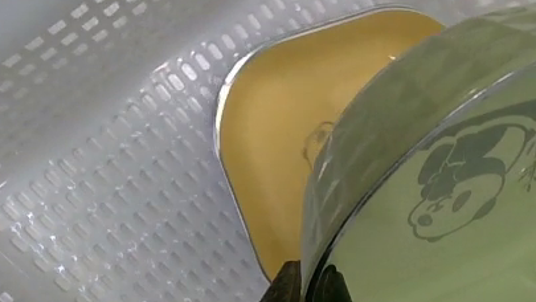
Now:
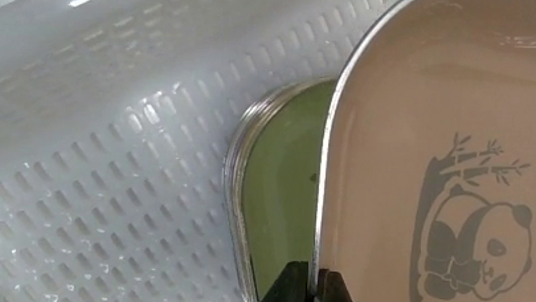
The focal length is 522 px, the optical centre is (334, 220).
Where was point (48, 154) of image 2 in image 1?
[67, 151]
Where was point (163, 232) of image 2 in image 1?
[178, 206]
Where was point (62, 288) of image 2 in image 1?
[100, 266]
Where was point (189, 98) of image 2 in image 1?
[182, 80]
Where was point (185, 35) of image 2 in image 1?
[158, 22]
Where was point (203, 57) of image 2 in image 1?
[184, 43]
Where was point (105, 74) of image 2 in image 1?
[93, 69]
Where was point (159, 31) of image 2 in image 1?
[125, 20]
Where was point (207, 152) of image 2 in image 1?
[205, 129]
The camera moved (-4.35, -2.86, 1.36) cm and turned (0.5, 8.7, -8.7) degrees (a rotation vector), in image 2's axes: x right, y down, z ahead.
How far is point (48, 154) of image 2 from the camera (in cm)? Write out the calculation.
Same point in image 1: (67, 151)
Lens distortion: small
Corrected for the turn = (67, 151) rotated by (-0.5, -8.7, 8.7) degrees = (-26, 100)
Parallax in x = -26 - 48 = -74 px
Pixels from centre = -26 - 334 = -360 px
Depth = (focal length × move right - pixels from centre × move ahead) / parallax = (522 × (-4.35) - (-360) × 1.36) / (-74) = (-2270.7 - (-489.6)) / (-74) = -1781.1 / (-74) = 24.1 cm
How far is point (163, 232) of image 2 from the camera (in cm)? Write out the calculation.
Same point in image 1: (178, 206)
Lens distortion: small
Corrected for the turn = (178, 206) rotated by (-0.5, -8.7, 8.7) degrees = (91, 179)
Parallax in x = 91 - 163 = -72 px
Pixels from centre = 91 - 334 = -243 px
Depth = (focal length × move right - pixels from centre × move ahead) / parallax = (522 × (-4.35) - (-243) × 1.36) / (-72) = (-2270.7 - (-330.48)) / (-72) = -1940.22 / (-72) = 26.9 cm
